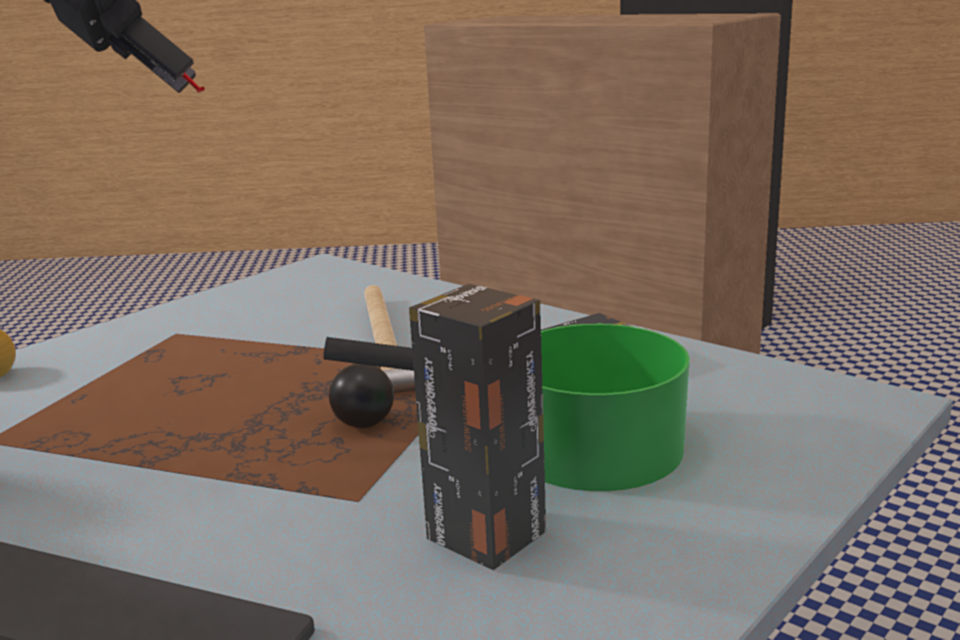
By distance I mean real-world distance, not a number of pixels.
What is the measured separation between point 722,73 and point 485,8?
2478mm

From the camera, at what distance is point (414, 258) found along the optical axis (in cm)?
429.8

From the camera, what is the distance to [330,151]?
4386 millimetres

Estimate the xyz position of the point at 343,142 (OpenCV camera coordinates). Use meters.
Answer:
(-0.631, -0.820, 4.370)

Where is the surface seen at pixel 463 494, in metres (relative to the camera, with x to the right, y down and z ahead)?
(-0.013, 0.134, 0.727)

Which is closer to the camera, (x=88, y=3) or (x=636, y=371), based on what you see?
(x=88, y=3)

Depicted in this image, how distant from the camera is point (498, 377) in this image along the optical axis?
2.252ft

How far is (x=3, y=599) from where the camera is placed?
0.706 m

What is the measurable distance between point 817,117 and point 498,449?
4033 mm

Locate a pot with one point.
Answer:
(591,423)

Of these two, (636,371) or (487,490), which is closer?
(487,490)

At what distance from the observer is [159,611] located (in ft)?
2.244

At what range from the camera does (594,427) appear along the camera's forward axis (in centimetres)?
81.0

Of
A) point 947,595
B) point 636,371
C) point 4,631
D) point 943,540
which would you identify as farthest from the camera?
point 943,540

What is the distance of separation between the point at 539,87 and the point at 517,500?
154.9cm

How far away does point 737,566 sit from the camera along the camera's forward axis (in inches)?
28.43

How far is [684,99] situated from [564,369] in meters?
1.109

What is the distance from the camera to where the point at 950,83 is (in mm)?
4237
